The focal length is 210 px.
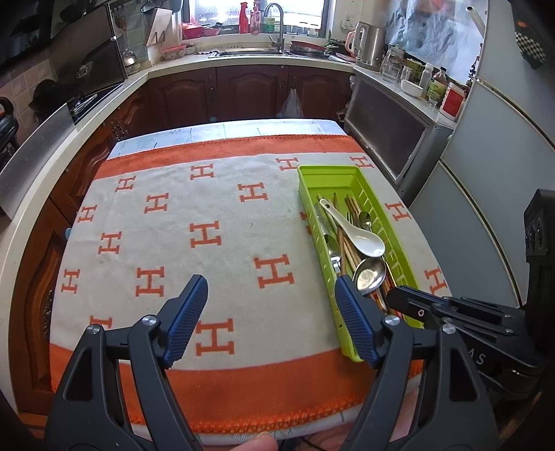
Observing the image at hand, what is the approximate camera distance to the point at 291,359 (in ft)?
0.670

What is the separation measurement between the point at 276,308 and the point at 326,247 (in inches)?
3.75

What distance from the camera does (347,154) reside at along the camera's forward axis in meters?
0.460

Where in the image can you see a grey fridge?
(492, 146)

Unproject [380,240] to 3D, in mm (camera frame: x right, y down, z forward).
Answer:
(159, 33, 286)

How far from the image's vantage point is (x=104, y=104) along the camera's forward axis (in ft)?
1.518

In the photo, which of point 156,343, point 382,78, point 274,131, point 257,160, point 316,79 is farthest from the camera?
point 316,79

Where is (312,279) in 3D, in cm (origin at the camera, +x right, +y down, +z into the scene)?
(5.3, 8.2, 27.1)

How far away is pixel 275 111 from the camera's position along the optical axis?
1.057 m

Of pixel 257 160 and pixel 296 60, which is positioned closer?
pixel 257 160

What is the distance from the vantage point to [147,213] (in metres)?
0.322

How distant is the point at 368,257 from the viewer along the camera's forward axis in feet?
0.914

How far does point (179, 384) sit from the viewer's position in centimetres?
17.1

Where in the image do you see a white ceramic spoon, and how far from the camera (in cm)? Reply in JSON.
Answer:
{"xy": [360, 236], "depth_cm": 29.7}

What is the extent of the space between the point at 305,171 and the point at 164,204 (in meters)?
0.250

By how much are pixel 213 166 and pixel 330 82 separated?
939 mm

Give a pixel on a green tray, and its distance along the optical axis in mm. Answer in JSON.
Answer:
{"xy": [308, 173], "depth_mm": 356}

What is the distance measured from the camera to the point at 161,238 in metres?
0.295

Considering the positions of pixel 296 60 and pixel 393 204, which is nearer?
pixel 393 204

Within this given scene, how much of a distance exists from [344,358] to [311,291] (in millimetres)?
99

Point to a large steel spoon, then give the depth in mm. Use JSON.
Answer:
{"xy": [369, 275], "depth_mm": 261}
